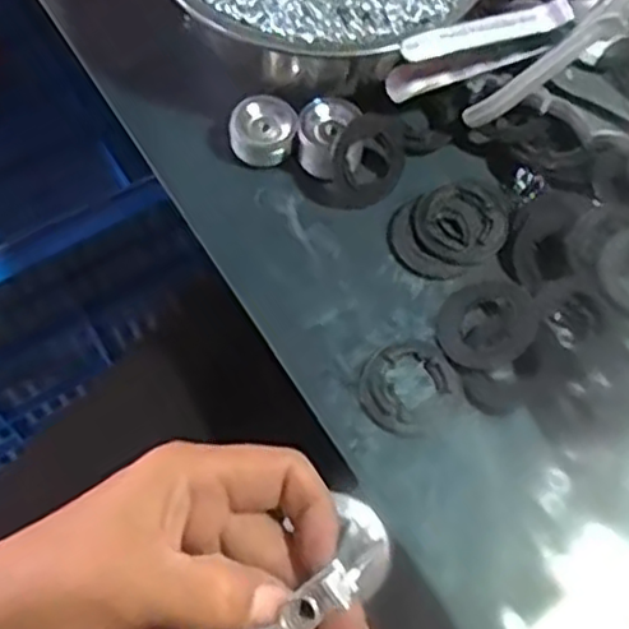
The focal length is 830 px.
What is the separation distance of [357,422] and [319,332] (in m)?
0.051

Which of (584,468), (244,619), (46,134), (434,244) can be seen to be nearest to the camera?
(244,619)

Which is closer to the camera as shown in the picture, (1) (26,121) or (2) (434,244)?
(2) (434,244)

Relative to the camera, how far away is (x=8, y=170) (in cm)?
65.7

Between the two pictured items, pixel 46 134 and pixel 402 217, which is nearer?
pixel 402 217

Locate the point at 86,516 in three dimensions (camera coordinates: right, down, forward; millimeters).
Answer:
(-76, 67, 288)

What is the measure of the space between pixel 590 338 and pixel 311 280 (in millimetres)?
141

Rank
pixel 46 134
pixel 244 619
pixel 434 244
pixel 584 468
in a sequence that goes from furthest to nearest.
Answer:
pixel 46 134 > pixel 434 244 > pixel 584 468 > pixel 244 619

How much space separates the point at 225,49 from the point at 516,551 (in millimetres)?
308

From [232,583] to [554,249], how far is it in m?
0.242

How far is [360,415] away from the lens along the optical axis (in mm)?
391

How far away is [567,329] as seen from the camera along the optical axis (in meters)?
0.402

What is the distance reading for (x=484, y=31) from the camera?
1.312ft

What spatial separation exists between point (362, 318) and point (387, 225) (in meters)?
0.054

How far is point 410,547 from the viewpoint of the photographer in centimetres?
36.7

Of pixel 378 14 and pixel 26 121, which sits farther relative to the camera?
pixel 26 121

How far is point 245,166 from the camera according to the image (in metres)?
0.449

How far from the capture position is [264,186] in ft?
1.472

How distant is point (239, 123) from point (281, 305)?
0.339 ft

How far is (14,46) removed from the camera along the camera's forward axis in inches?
26.41

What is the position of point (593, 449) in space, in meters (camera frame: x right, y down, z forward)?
(0.127, 0.061, 0.378)

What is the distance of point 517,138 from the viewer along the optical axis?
0.445 meters

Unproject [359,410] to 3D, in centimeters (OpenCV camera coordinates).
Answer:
(2.1, 4.4, 39.2)
